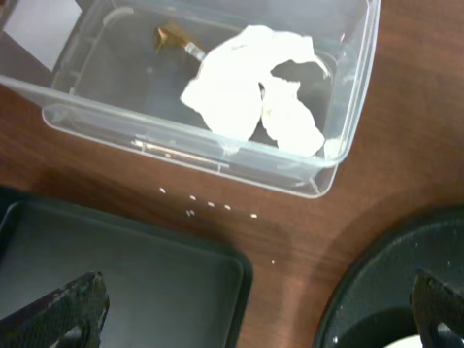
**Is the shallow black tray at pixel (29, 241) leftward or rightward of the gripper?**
Left

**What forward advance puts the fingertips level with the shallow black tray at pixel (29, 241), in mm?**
Approx. 182mm

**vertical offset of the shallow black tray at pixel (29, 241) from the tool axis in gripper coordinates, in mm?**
125mm down

